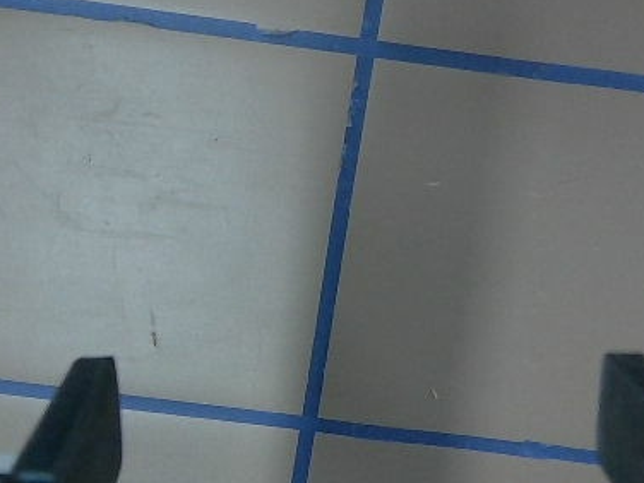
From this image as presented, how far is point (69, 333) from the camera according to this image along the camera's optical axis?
495mm

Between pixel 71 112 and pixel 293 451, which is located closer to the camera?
pixel 71 112

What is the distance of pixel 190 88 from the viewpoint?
453mm

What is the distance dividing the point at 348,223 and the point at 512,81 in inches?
4.95

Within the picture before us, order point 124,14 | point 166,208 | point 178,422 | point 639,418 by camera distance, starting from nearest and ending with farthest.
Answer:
point 639,418, point 124,14, point 166,208, point 178,422

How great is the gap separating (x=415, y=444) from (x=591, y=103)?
0.24m

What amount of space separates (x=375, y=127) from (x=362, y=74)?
3.2cm

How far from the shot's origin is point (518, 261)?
488mm

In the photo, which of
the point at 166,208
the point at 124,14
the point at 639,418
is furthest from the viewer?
the point at 166,208

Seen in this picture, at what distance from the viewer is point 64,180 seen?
1.530ft

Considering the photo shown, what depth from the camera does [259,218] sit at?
1.563 ft

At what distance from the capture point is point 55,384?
505 millimetres

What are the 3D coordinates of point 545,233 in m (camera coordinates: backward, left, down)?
(-0.484, -0.133, -0.005)

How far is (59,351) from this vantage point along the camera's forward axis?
499 millimetres

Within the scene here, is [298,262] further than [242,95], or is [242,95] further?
[298,262]

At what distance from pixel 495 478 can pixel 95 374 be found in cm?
44.3

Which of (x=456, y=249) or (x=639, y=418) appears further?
(x=456, y=249)

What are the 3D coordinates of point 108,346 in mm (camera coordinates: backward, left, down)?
(-498, 132, 65)

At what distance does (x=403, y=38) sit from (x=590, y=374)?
240 millimetres

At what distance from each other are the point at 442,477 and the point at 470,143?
218 millimetres

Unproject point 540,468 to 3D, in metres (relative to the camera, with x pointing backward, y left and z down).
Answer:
(-0.531, -0.140, 0.145)

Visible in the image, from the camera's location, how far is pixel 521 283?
0.49 m

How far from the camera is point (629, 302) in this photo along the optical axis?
498 mm
